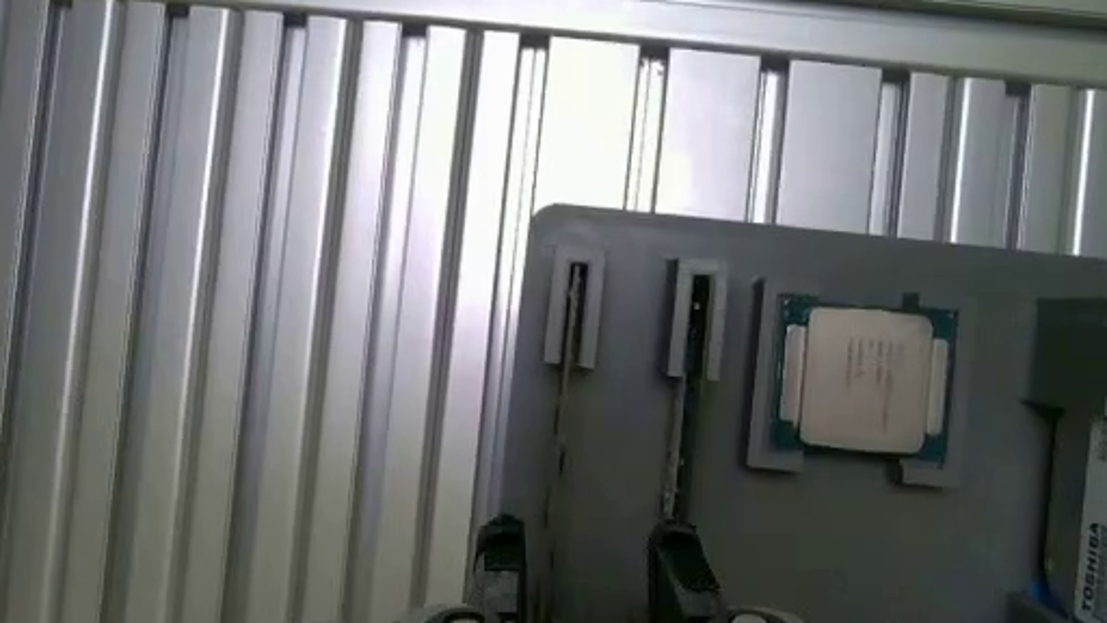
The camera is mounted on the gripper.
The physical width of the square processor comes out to 2 inches.
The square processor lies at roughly 10 inches from the camera.
